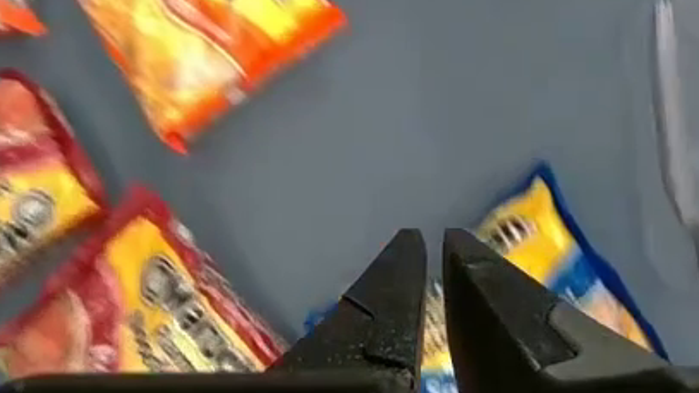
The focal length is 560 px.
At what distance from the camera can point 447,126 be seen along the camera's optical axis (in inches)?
11.03

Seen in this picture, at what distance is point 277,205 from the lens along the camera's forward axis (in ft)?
0.983

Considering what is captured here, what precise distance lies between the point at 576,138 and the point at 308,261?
5.81 inches

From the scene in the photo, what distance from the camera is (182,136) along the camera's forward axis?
288 millimetres

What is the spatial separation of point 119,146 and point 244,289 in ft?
0.357

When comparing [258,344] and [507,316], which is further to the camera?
[258,344]

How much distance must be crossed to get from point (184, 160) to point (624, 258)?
0.231m

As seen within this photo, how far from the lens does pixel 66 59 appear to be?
336 mm

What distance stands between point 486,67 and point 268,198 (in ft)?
0.432

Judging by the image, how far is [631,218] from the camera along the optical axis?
257 mm

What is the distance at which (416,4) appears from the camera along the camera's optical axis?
0.287 meters

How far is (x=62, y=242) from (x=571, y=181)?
0.265m

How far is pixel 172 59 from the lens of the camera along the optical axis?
0.284m

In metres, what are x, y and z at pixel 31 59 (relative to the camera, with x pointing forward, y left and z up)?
(0.341, 0.188, 0.082)

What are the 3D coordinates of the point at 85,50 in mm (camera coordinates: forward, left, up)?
(333, 153, 85)

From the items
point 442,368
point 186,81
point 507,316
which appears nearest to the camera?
point 507,316

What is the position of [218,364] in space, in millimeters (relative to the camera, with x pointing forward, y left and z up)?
(257, 57, -74)

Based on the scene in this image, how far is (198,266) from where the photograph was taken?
266 mm

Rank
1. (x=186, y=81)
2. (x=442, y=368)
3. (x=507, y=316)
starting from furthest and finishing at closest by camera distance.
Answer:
1. (x=186, y=81)
2. (x=442, y=368)
3. (x=507, y=316)

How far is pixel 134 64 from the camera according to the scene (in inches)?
11.52

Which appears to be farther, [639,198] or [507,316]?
[639,198]

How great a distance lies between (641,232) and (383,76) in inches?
5.80

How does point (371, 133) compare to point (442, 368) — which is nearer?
point (442, 368)
